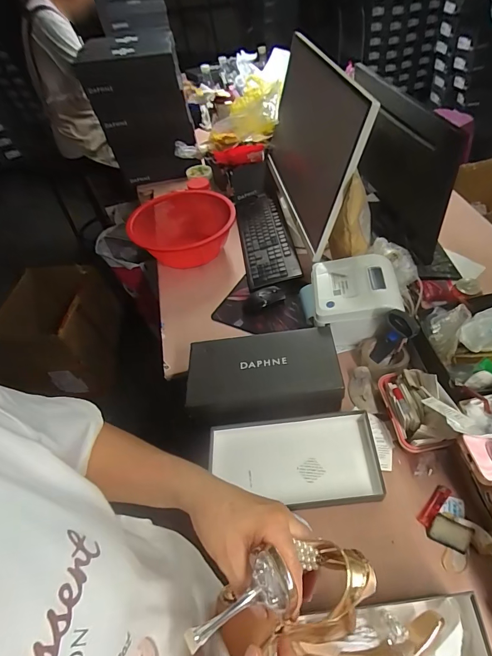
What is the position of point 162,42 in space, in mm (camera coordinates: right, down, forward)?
(-227, -842, 1187)

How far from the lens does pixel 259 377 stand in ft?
2.307

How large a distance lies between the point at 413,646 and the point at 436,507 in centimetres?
21.2

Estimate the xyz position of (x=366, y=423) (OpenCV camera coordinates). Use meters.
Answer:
(0.238, 0.187, 0.651)

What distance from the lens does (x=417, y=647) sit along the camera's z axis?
375 mm

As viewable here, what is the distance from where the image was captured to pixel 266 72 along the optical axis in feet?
5.348

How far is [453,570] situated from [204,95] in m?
1.893

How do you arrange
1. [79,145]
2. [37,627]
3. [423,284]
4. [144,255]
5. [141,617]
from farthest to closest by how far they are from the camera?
[79,145]
[144,255]
[423,284]
[141,617]
[37,627]

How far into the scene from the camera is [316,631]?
0.991 ft

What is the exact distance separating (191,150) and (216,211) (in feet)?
0.851

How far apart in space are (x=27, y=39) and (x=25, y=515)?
175.9 centimetres

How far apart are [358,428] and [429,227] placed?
0.523 meters

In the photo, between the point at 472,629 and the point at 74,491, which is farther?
the point at 472,629

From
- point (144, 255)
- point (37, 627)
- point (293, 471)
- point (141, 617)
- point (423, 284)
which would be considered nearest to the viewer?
point (37, 627)

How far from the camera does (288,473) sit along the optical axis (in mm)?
631

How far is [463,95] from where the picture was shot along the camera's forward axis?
2.198 meters

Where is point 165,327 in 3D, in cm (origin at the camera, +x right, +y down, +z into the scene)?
(-18.7, 0.4, 93.2)

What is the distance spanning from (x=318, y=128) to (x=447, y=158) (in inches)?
21.34

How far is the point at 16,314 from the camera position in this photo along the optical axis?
1.547 metres

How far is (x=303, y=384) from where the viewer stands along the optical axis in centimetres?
65.2

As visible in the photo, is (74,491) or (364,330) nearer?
(74,491)

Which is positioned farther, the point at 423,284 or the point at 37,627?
the point at 423,284

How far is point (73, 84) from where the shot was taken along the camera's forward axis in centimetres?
149.0
